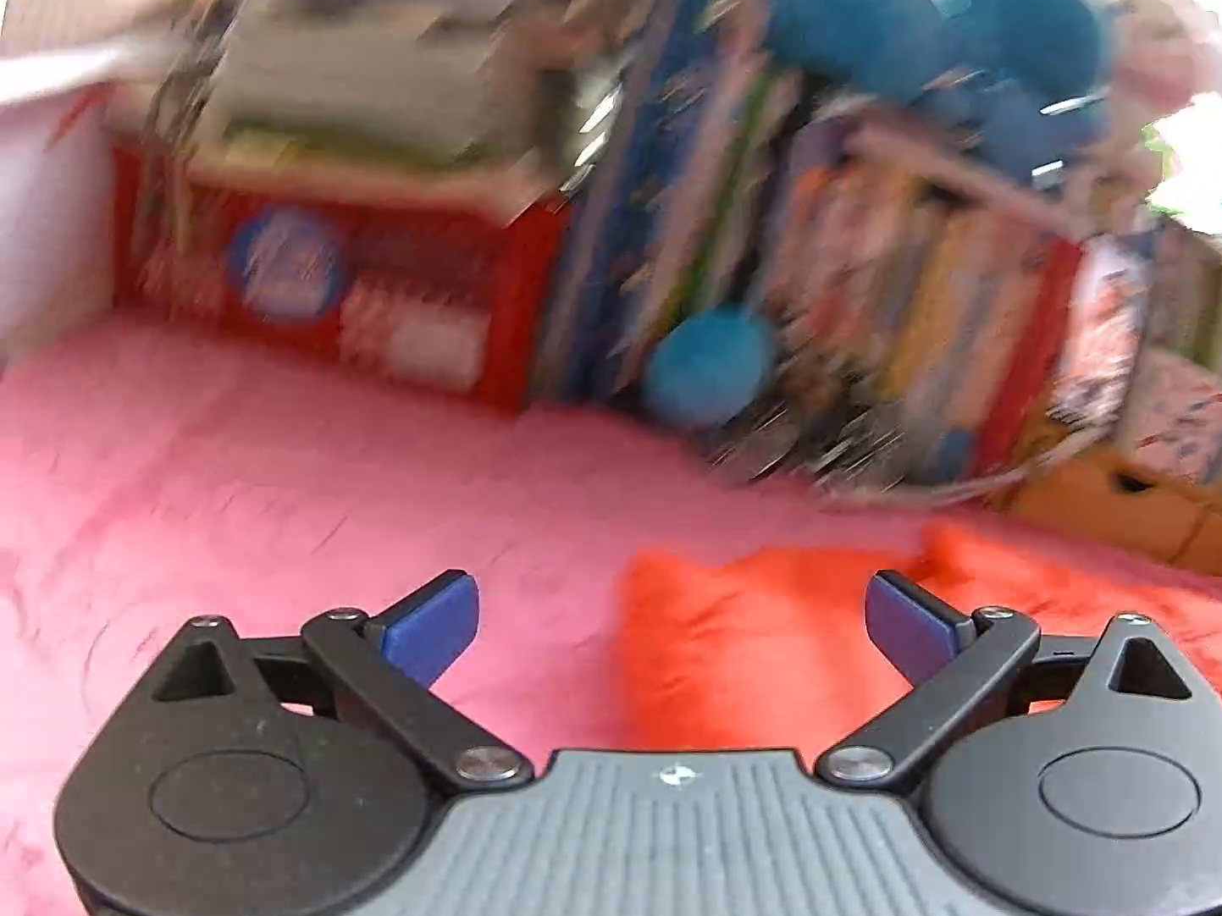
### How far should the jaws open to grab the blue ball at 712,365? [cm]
The blue ball at 712,365: about 8.7cm.

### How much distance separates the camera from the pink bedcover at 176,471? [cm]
That's 23.4cm.

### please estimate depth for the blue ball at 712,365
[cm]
That's 36.4cm.

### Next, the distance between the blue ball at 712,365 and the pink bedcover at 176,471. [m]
That's roughly 0.298m.

